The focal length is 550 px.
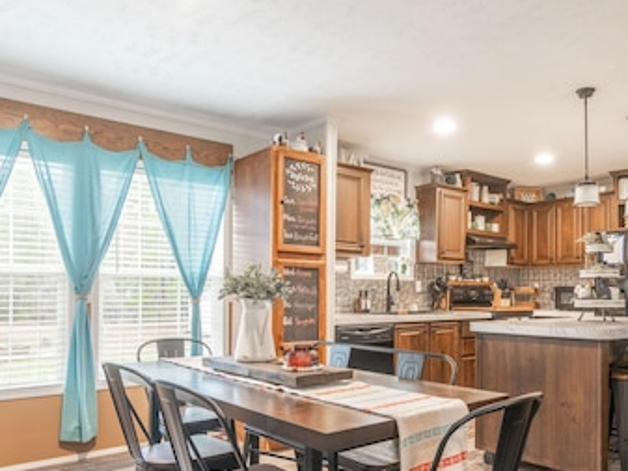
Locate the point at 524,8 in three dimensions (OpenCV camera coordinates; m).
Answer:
(1.01, -1.08, 2.62)

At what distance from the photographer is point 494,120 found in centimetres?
430

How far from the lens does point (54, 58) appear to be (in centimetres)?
361

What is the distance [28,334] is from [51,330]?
0.13m

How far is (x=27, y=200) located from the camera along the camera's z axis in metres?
3.97

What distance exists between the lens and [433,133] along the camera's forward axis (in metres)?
4.73

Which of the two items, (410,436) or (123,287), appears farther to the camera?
(123,287)

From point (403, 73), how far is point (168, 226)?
2070 millimetres

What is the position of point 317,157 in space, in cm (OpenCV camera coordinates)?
(6, -59, 439)

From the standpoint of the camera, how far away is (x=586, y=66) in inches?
126

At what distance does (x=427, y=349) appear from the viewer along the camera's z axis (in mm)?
5095

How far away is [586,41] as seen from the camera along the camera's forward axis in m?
2.91

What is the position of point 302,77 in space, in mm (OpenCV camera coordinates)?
(-45, -1000, 3675)

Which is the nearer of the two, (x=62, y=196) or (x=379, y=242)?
(x=62, y=196)

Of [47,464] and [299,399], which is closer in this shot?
[299,399]

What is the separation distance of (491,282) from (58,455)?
4851 millimetres

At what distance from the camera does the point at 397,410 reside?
1.71 meters

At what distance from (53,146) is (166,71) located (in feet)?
3.13

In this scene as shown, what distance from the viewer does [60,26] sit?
3.18 metres

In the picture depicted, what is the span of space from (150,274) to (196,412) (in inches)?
62.6

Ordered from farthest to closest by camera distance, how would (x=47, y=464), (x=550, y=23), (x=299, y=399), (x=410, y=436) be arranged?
(x=47, y=464), (x=550, y=23), (x=299, y=399), (x=410, y=436)

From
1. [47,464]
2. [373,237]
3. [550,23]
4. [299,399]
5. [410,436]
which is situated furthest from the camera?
[373,237]

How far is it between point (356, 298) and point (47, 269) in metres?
2.77
